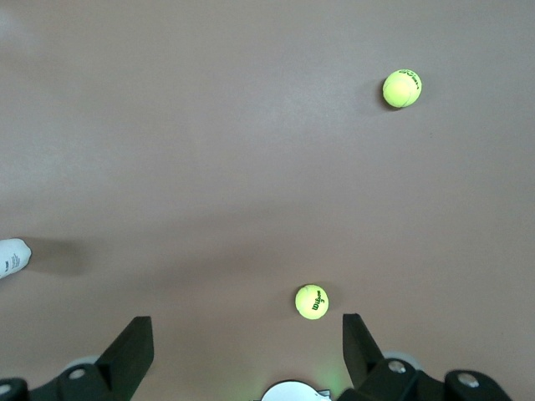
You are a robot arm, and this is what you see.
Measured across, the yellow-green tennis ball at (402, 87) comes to 6.4 centimeters.
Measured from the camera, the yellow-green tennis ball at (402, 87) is 57.3 centimeters away.
